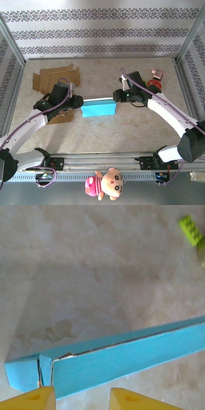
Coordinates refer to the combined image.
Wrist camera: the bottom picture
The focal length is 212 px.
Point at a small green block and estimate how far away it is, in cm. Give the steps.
Pixel: (189, 229)
Edges: (182, 217), (198, 242)
Size in pixels = sqrt((198 - 182)^2 + (242 - 217)^2) = 30 px
Physical size ≈ 6.3 cm
Depth = focal length * physical size / size in pixels = 212 * 6.3 / 30 = 44.5 cm
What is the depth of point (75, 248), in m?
0.314
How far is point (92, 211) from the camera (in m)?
0.342
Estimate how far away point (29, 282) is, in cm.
27.2
